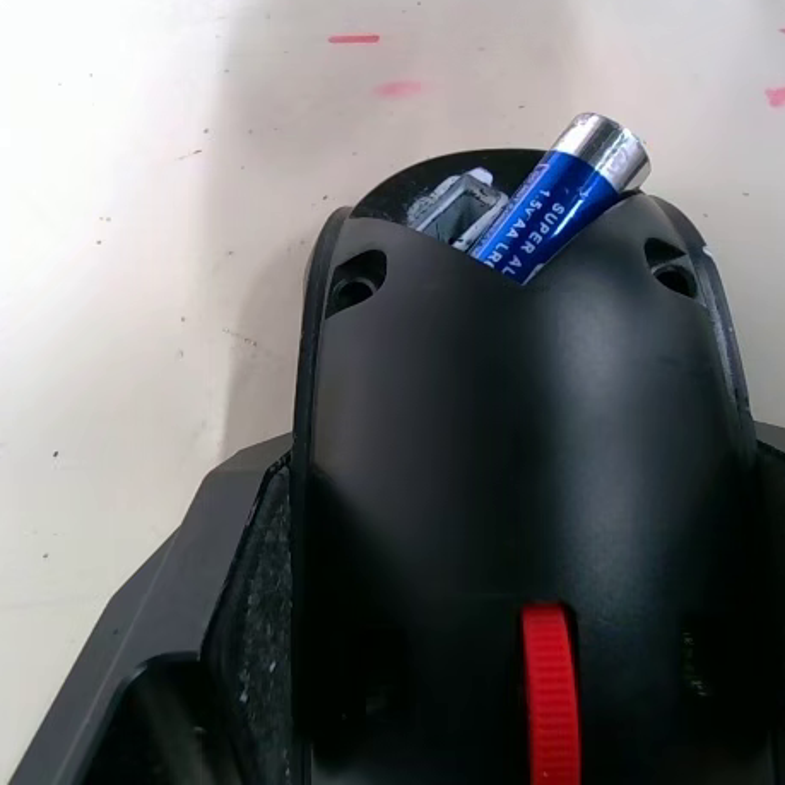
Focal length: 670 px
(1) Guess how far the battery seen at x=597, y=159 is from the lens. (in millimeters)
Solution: 93
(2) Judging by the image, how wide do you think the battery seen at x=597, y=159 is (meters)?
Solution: 0.010
